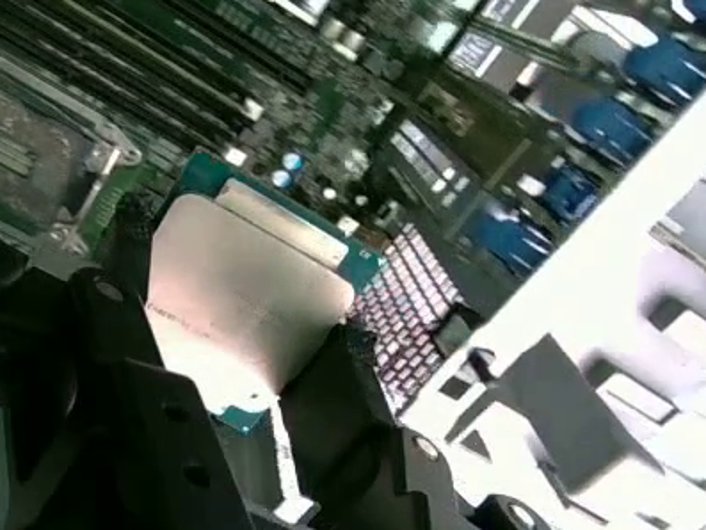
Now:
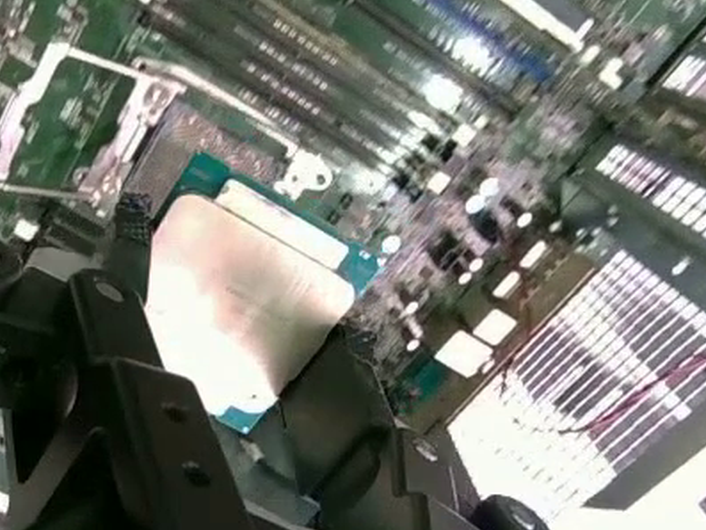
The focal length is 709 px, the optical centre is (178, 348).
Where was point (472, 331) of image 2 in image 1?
hidden
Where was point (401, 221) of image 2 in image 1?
hidden
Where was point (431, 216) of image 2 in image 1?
hidden
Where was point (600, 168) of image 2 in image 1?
[394, 141]
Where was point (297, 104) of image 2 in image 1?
[98, 81]
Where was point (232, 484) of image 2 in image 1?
on the gripper
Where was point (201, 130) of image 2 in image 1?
[6, 108]
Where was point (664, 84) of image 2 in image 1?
[450, 60]
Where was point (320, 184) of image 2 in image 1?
[130, 160]
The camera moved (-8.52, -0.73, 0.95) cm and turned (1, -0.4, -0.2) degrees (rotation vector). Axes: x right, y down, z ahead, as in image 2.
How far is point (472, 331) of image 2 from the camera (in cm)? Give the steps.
Same point in image 1: hidden, so can't triangulate
Depth by eye ≈ 33.4 cm
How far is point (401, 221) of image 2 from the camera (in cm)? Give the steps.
Same point in image 1: hidden, so can't triangulate
Depth by eye ≈ 33.4 cm
